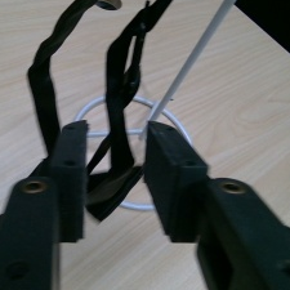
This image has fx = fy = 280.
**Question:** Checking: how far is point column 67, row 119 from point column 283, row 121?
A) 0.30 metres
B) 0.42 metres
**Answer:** A)

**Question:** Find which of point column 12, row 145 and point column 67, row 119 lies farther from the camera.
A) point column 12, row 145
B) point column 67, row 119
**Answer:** B)

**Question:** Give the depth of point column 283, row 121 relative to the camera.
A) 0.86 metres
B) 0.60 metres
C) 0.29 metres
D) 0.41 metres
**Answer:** D)

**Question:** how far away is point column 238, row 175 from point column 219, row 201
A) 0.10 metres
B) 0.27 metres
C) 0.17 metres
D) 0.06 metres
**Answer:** B)

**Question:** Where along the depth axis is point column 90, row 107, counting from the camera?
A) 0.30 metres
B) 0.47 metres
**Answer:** A)

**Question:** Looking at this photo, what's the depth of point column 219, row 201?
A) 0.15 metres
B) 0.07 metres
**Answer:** B)

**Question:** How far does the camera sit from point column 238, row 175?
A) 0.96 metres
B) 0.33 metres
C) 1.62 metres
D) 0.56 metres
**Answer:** B)

